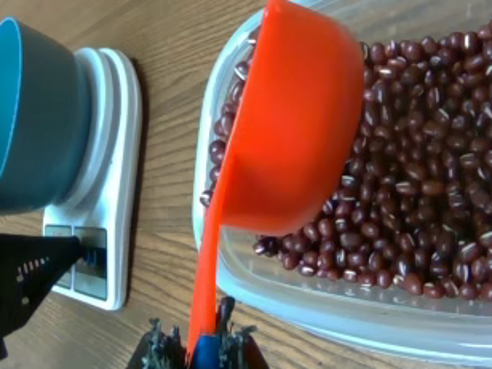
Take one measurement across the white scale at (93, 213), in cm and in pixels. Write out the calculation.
Physical size ≈ 21.0 cm
Edge pixels: (81, 300), (102, 49)
Apparent size = √((102 − 81)² + (300 − 49)²) = 252 px
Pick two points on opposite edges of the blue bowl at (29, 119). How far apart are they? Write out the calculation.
Physical size ≈ 13.8 cm
Edge pixels: (5, 213), (49, 38)
Apparent size = √((49 − 5)² + (213 − 38)²) = 180 px
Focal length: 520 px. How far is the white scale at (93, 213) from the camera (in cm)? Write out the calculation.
Depth = focal length × physical size / apparent size = 520 × 21.0 / 252 = 43.3 cm
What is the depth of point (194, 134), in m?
0.36
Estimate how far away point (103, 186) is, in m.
0.41
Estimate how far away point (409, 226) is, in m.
0.19
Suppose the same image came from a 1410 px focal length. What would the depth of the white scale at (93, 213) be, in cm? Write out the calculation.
Depth = focal length × physical size / apparent size = 1410 × 21.0 / 252 = 117.5 cm
